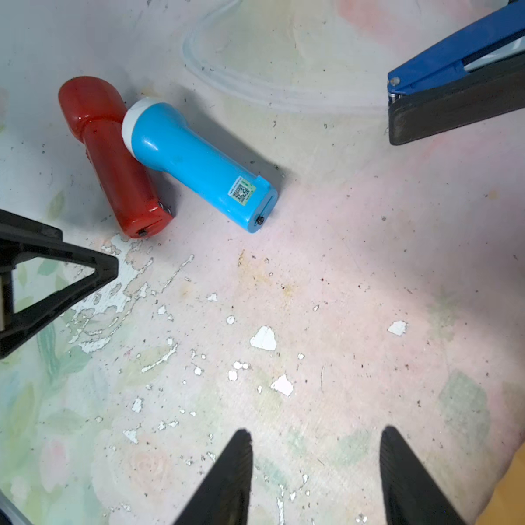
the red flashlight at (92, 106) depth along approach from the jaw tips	19.0cm
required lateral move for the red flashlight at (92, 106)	left
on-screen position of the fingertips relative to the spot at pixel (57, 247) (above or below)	below
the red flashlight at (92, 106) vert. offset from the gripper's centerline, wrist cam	up: 9.2cm
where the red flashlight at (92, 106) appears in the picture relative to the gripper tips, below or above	above
